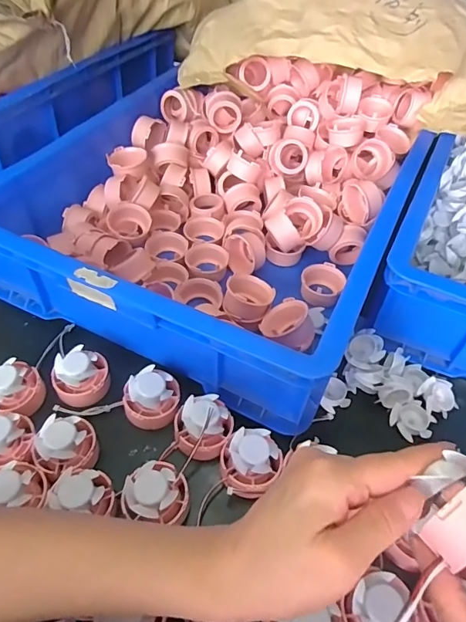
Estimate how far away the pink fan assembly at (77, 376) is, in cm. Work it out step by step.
Opposite edges: (80, 345), (80, 408)
Real span: about 6.4 cm
Apparent span = 408 - 345 = 63 px
Focal length: about 440 px
Depth = focal length * real span / apparent span = 440 * 6.4 / 63 = 44.7 cm
